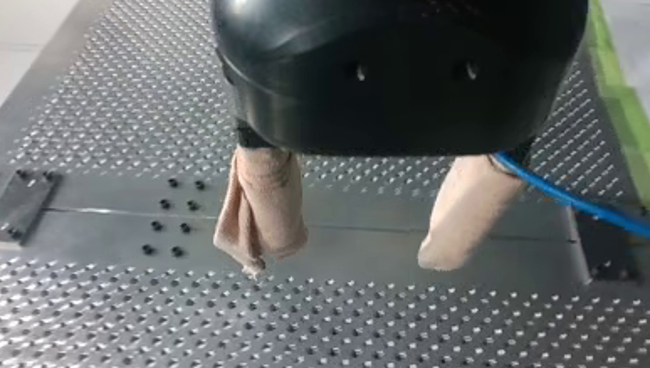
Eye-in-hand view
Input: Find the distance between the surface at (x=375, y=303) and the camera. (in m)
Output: 0.486
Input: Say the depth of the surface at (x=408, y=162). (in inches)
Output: 23.9
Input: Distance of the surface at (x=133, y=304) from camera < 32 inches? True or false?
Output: True
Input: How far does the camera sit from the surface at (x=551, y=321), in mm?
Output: 473
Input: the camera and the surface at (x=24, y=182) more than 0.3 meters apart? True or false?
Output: True
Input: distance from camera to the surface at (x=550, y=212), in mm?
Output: 558
